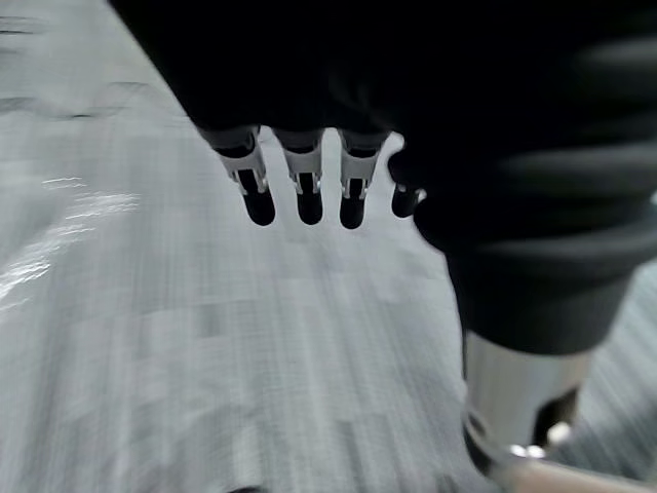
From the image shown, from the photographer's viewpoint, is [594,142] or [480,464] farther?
[480,464]

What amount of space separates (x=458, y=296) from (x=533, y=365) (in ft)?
0.075

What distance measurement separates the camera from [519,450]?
0.097 m

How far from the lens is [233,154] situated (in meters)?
0.119

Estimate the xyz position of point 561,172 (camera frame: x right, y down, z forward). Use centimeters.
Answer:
(3.8, -1.4, 5.3)

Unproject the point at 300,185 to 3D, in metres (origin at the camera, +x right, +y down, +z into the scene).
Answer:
(-0.019, -0.036, 0.160)

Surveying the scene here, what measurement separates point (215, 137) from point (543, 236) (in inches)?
3.90

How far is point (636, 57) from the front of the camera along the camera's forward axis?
0.043 metres

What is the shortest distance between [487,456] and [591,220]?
9.6 centimetres

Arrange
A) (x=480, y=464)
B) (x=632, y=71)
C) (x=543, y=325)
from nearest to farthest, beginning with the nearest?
(x=632, y=71) < (x=543, y=325) < (x=480, y=464)

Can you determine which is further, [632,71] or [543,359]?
[543,359]

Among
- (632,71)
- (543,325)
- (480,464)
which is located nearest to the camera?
(632,71)

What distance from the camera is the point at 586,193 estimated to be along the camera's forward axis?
53 millimetres

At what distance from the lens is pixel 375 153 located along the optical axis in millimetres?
137

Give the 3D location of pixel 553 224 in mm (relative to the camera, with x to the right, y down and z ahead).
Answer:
(40, -6, 58)

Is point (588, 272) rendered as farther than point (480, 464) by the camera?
No

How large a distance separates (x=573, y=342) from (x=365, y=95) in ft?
0.231

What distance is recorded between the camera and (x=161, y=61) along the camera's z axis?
0.072 m

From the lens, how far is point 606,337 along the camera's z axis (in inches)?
2.83

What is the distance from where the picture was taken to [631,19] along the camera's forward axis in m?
0.042

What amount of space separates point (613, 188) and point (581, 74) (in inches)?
0.80

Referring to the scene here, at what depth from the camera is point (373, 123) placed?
0.083 m
